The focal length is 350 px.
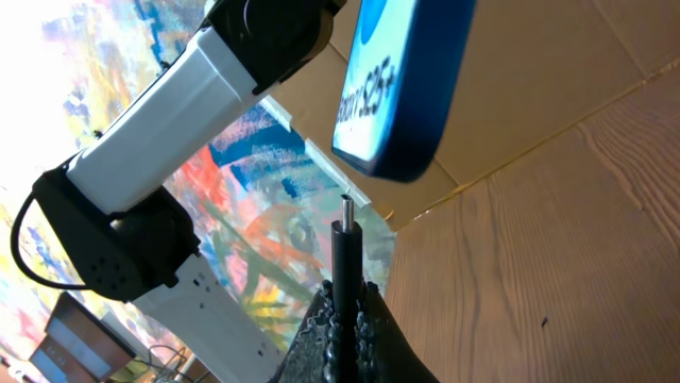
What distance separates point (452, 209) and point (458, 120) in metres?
0.20

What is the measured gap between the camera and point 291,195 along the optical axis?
971mm

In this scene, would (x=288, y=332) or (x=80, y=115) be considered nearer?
(x=80, y=115)

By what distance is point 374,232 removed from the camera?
944mm

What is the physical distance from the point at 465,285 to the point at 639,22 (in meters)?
0.53

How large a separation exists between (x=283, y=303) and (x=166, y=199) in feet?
3.04

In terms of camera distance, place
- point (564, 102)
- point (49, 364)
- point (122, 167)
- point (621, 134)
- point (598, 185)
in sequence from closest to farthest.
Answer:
point (122, 167), point (598, 185), point (621, 134), point (564, 102), point (49, 364)

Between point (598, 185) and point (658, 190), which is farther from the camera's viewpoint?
point (598, 185)

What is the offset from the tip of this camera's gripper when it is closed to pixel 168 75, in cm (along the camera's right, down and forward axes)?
(-11.5, -11.3, 13.9)

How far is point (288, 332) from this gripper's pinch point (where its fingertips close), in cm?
125.3

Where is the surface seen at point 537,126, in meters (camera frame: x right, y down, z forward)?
(0.404, -0.129, 0.690)

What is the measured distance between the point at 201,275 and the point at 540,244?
1.529ft

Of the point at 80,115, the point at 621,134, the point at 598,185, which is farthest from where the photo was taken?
the point at 80,115

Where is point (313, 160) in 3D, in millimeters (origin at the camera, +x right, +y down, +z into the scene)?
(-59, -76, 885)

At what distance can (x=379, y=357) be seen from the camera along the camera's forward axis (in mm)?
63

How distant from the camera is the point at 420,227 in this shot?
823mm

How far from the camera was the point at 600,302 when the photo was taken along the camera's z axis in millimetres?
377

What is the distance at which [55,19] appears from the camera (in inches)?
35.26

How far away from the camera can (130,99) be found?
0.95 meters

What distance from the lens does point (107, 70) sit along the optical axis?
3.045 feet

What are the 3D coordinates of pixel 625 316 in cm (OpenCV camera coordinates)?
(29.5, 12.9, 35.0)

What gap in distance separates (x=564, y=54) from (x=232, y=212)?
3.000 feet

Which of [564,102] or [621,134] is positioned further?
[564,102]

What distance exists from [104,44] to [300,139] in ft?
1.89

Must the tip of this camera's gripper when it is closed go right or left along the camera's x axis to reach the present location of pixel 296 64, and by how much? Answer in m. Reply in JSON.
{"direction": "left", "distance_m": 0.025}

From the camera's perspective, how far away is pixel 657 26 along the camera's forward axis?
22.38 inches

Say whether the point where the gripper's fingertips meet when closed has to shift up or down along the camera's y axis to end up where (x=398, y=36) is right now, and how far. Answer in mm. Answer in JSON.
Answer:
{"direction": "up", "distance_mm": 57}
